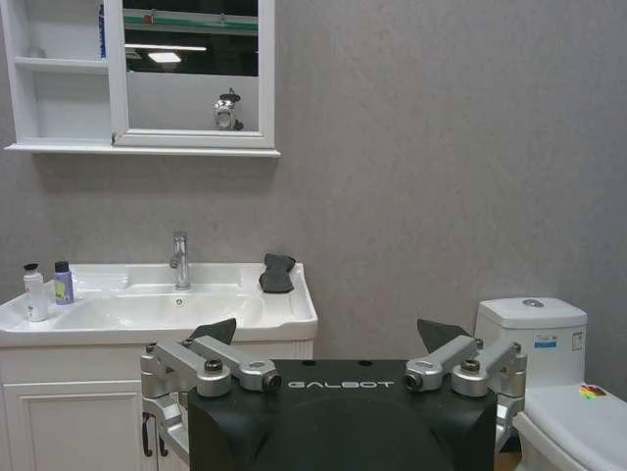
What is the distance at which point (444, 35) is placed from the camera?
1.232 m

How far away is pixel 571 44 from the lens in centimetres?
127.0

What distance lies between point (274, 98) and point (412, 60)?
1.579ft

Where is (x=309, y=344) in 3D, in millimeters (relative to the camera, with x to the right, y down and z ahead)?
(-1, 258, 915)

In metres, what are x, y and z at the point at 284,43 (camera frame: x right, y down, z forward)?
(-0.079, -0.615, 1.205)

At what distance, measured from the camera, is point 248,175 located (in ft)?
4.192

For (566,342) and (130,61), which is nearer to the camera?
(130,61)

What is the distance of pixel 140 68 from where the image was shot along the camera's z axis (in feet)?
3.665

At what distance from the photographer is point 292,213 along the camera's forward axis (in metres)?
1.320

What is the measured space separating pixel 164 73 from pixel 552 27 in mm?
1263

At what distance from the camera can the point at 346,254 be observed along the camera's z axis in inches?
53.84

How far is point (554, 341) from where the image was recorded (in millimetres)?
1315

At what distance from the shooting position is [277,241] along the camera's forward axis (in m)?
1.336

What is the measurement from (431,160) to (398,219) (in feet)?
0.758

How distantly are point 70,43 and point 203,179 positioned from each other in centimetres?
55.7

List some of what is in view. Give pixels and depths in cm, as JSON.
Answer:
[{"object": "black cap", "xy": [31, 267], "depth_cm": 93.5}, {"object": "small purple bottle", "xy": [64, 283], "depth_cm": 107.7}]

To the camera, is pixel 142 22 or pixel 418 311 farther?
pixel 418 311
